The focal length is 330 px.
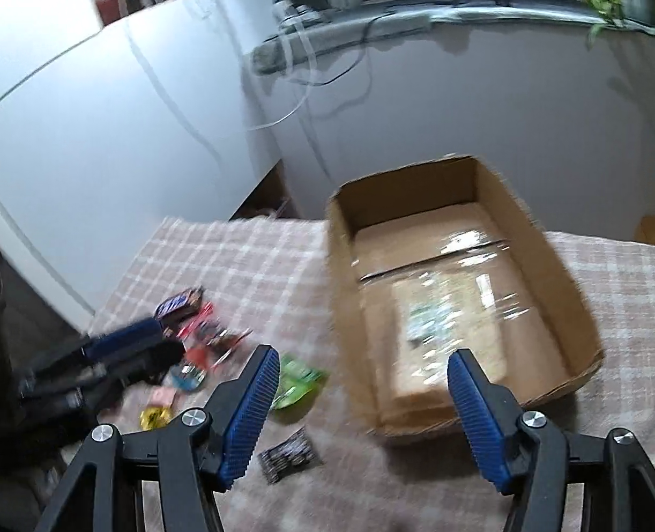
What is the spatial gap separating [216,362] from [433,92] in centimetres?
61.2

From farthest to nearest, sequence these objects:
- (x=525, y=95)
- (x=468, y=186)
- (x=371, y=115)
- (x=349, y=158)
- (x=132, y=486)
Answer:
(x=349, y=158)
(x=371, y=115)
(x=525, y=95)
(x=468, y=186)
(x=132, y=486)

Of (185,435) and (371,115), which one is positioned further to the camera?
(371,115)

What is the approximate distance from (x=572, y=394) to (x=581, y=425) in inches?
1.03

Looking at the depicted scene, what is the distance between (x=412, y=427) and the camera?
213 millimetres

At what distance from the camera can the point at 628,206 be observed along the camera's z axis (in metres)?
0.517

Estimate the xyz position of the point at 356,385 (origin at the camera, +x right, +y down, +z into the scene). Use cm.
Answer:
(1.9, 8.1, 21.2)

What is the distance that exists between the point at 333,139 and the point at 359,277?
547mm

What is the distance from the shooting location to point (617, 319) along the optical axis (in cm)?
20.4

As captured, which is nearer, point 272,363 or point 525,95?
point 272,363

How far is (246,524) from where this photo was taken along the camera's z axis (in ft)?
0.643

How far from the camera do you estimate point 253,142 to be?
78.5 cm

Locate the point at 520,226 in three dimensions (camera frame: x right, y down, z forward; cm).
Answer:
(17.1, -3.6, 25.7)

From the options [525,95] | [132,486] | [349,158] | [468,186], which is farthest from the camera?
[349,158]

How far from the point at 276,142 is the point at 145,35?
469 millimetres

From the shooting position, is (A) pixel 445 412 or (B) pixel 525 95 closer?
(A) pixel 445 412

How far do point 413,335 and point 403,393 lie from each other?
0.148ft

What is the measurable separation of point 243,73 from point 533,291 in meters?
0.775

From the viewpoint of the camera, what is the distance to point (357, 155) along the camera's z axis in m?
0.777

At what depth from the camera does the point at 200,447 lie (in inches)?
2.72

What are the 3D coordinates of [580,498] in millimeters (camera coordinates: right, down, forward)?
(166, 160, 130)

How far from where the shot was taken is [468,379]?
0.298 ft

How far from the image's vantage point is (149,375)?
5.28 inches
